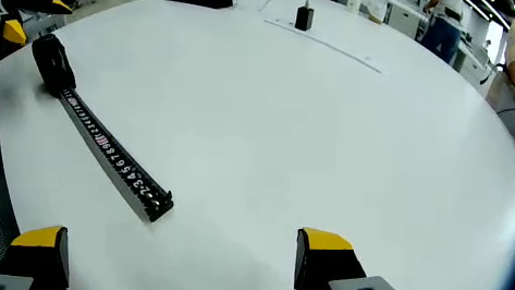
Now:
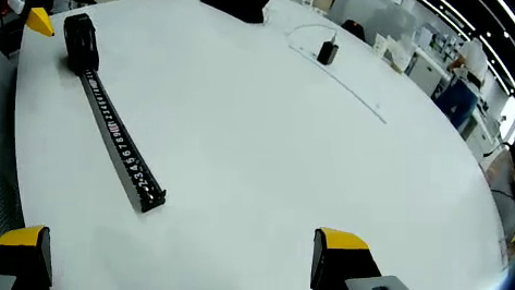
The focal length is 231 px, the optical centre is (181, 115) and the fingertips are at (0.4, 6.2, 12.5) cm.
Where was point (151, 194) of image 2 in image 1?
[156, 200]
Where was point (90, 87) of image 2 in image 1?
[71, 105]
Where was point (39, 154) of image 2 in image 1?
[30, 182]
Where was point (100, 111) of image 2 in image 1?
[85, 127]
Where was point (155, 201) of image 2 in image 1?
[162, 206]
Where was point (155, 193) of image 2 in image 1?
[160, 198]
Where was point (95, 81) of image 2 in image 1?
[74, 98]
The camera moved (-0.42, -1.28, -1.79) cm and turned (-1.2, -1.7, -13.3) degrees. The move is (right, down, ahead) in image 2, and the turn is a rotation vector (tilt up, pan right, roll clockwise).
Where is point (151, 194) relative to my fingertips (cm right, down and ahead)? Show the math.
Same point in image 1: (156, 200)
Lens distortion: small
Corrected for the turn = (156, 200) rotated by (1.2, 1.7, 13.3) degrees = (145, 187)
Parallax in y = 187 - 194 = -7 px, too small to triangulate
Depth ~ 19.5 cm
Right of the camera ~ -2.7 cm
Down from the camera ~ 7.0 cm
From the fingertips = (right, down, depth) - fingertips = (-2.7, 7.0, 19.5) - (0.4, 6.2, 12.5) = (-3.1, 0.8, 7.0) cm
Is that point where the fingertips would close? no
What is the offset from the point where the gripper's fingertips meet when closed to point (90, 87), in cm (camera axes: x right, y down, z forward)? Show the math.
Same point in image 1: (71, 105)
Lens distortion: too large to triangulate
Depth ~ 30.0 cm
Right of the camera ~ -12.5 cm
Down from the camera ~ -3.8 cm
From the fingertips = (right, down, depth) - fingertips = (-12.5, -3.8, 30.0) - (0.4, 6.2, 12.5) = (-12.9, -10.0, 17.5) cm
Is that point where the fingertips would close? no
